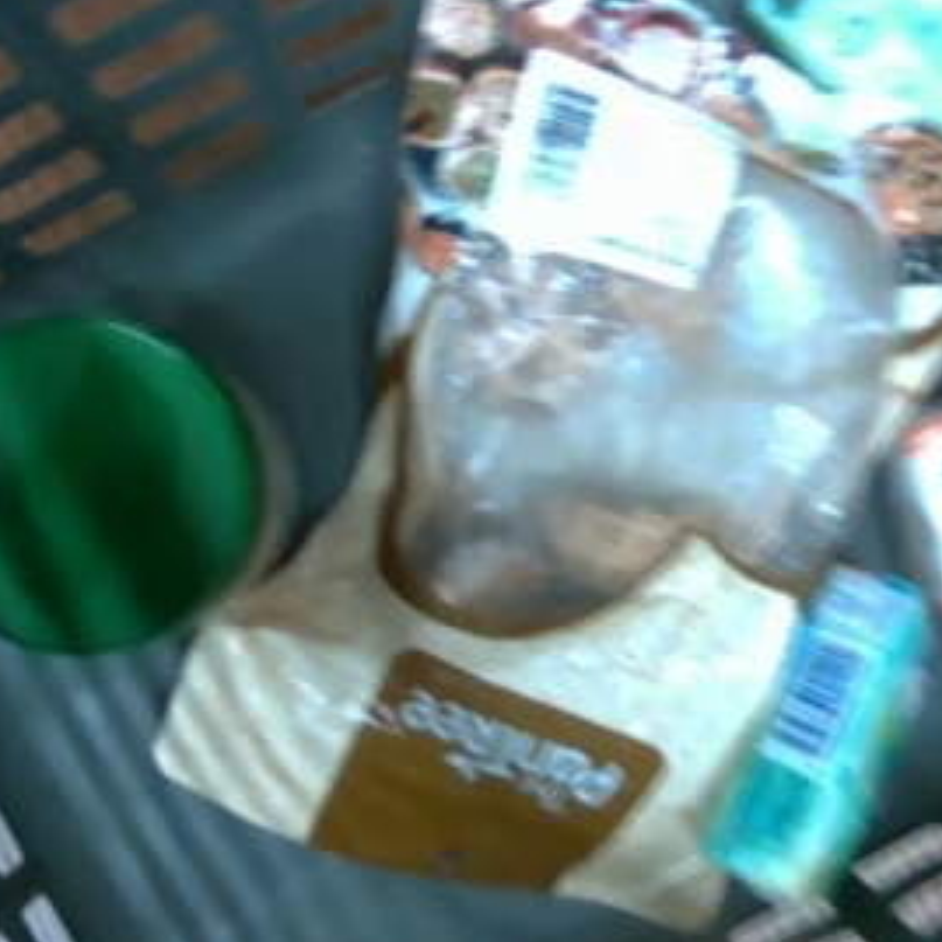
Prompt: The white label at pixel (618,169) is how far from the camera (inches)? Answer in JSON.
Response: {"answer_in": 10}

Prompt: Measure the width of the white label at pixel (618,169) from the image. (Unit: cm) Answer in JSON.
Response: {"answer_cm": 4}

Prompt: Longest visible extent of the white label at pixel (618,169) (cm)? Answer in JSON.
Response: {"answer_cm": 5}

